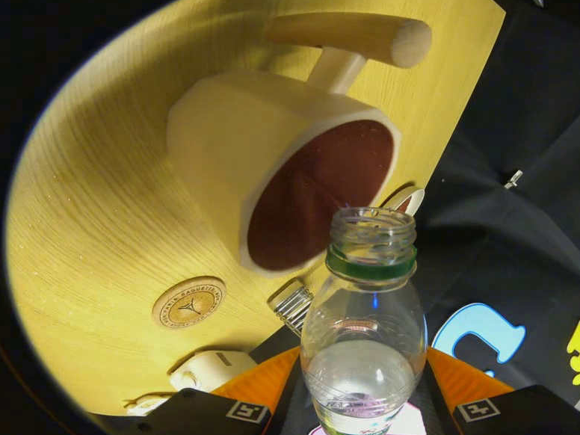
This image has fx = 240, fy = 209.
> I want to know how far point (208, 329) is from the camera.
31 cm
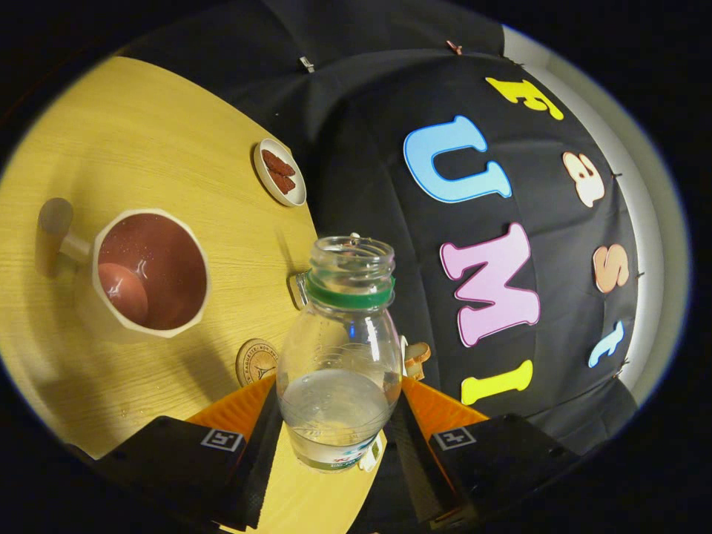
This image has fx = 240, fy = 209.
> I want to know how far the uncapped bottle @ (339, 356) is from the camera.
9 cm
